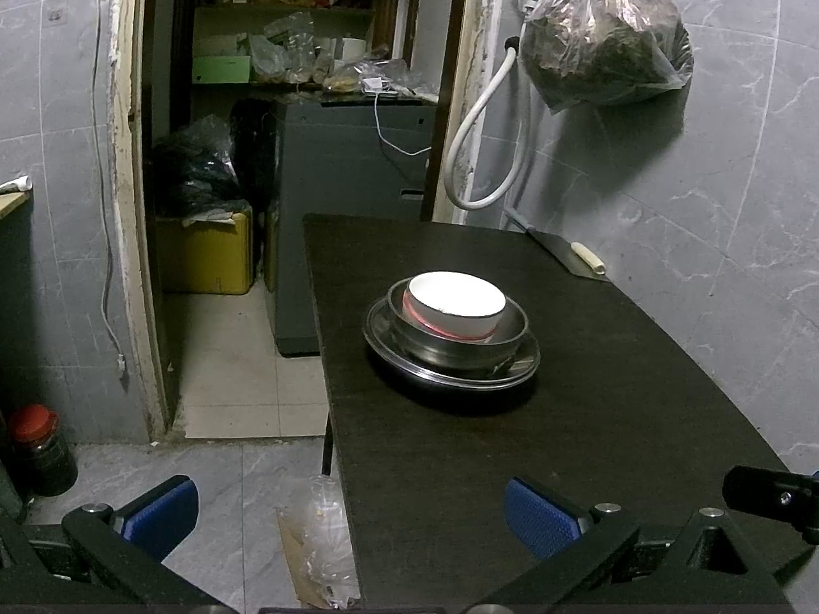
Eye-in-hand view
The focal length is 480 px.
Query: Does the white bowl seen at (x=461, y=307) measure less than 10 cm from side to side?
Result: Yes
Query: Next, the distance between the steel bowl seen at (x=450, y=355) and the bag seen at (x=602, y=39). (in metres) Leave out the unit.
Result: 0.502
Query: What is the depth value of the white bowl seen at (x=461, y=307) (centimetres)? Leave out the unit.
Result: 38.4
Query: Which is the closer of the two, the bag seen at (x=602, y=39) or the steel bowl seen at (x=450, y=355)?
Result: steel bowl
